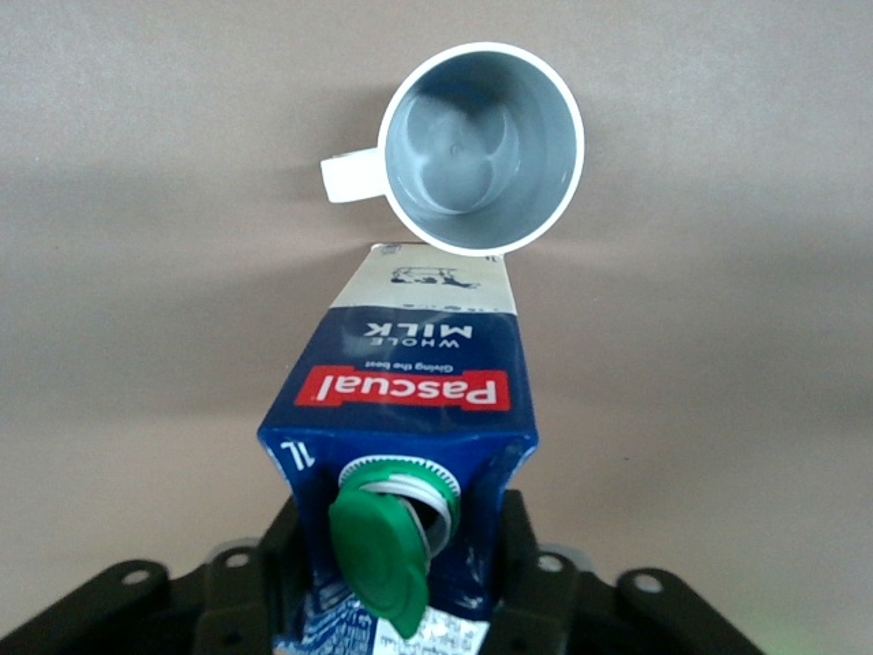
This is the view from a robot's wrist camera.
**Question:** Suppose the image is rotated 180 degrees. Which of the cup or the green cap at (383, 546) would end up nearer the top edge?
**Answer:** The green cap

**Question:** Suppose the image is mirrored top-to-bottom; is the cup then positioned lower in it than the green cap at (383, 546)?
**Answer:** Yes

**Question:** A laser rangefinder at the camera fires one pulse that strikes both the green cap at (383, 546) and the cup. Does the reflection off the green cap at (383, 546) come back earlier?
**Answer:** Yes

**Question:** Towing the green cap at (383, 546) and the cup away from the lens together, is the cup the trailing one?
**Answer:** No

